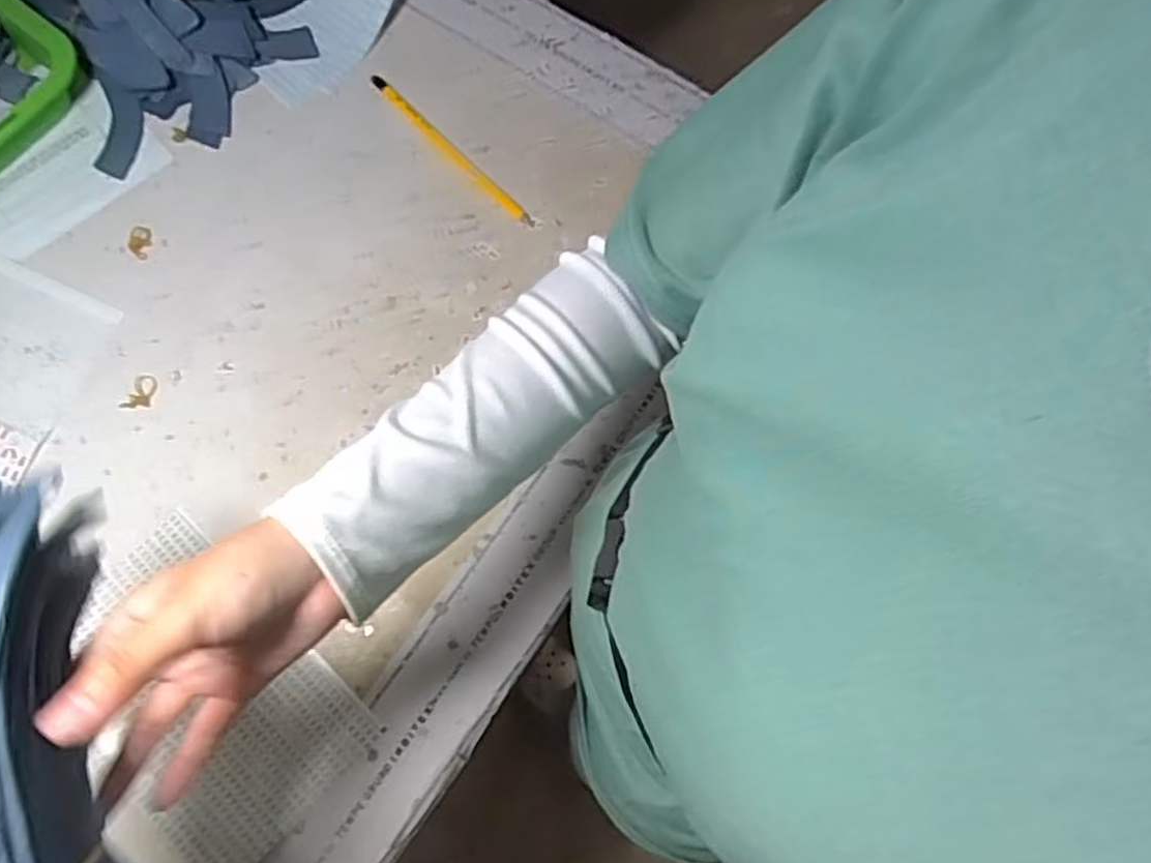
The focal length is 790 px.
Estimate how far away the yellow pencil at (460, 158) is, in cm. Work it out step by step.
Edges: (370, 78), (528, 224)
Physical size across the view ≈ 16.4 cm
Size in the image = √((528 − 370)² + (224 − 78)²) = 215 px
Distance = focal length × physical size / size in the image = 790 × 16.4 / 215 = 60.3 cm
